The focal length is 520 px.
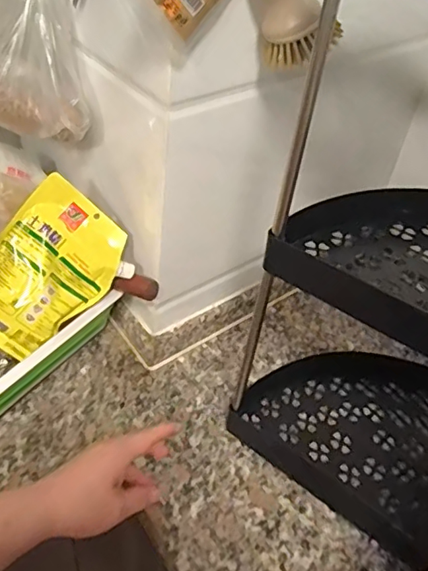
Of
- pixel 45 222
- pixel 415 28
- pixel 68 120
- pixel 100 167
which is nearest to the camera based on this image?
pixel 68 120

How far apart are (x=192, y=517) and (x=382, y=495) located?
23.2cm

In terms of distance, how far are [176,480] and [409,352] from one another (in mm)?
406

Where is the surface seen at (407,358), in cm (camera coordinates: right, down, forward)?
(28.6, 10.0, 85.7)

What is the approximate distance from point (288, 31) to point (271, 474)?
20.58 inches

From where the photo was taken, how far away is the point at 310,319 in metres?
0.886

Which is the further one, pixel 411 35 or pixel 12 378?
pixel 411 35

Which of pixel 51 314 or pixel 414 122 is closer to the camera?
pixel 51 314

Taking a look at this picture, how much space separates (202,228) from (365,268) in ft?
0.702

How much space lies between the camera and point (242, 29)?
1.634ft

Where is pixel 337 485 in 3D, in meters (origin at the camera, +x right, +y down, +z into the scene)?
(0.146, 0.234, 0.714)

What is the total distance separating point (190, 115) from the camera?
0.531 metres

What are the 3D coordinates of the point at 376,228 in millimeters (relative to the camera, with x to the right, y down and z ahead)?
(181, -69, 611)

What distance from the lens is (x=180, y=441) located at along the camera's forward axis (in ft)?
2.353

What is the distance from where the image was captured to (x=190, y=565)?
623mm

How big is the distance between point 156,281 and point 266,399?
0.755ft

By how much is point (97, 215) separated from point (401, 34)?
1.541 ft

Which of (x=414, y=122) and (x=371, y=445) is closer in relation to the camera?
(x=371, y=445)

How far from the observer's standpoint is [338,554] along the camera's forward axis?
2.159ft

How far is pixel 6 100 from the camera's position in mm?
568

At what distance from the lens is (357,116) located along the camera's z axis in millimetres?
743

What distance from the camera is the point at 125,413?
73.5cm

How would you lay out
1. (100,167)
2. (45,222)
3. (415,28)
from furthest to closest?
(100,167), (415,28), (45,222)
